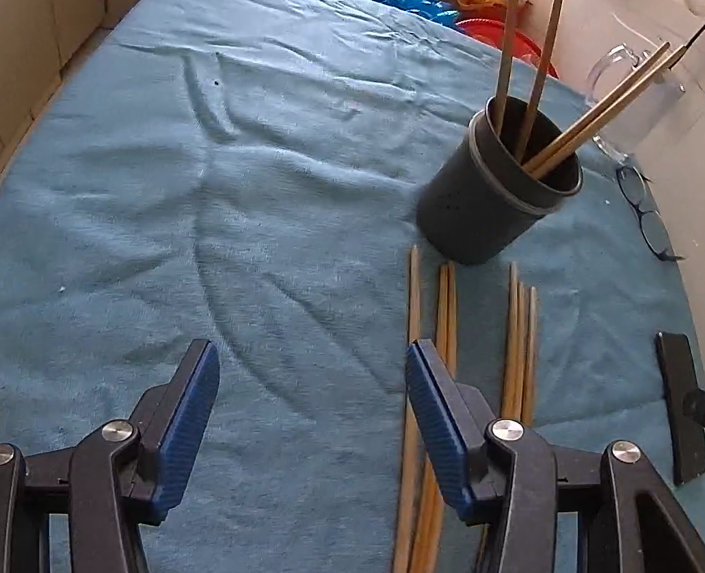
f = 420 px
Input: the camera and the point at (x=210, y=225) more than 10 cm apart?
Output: Yes.
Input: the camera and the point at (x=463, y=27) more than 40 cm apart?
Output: Yes.
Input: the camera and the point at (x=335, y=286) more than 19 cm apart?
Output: Yes.
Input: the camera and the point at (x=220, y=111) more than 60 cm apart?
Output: No.
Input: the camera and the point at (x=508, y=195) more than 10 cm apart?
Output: Yes.
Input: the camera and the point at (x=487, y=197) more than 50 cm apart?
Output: No.
